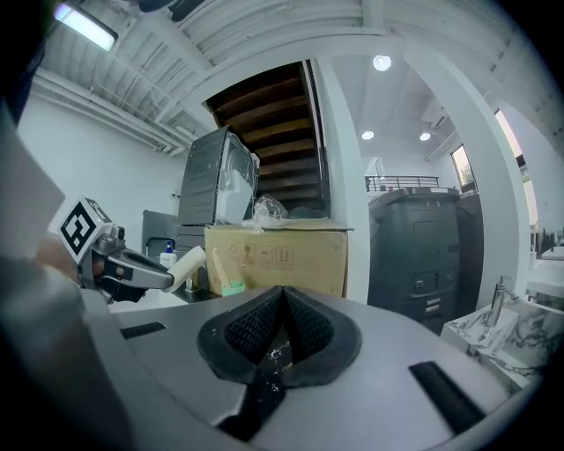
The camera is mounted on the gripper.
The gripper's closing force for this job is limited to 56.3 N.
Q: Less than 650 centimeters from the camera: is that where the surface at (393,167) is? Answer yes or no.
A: yes
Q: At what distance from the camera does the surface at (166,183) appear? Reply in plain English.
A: The surface at (166,183) has a depth from the camera of 199 centimeters.
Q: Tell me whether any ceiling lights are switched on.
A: Yes, several ceiling lights are on.
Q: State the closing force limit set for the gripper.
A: 56.3 N
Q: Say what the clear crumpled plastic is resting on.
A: The clear crumpled plastic is on top of the cardboard box.
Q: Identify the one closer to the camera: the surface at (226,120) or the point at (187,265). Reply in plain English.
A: From the camera's viewpoint, the closer of the surface at (226,120) and the point at (187,265) is the point at (187,265).
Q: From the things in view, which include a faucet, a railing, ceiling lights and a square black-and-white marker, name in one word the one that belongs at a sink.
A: Faucet
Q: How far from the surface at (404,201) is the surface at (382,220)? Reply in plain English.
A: The straight-line distance between the surface at (382,220) and the surface at (404,201) is 16 centimeters.
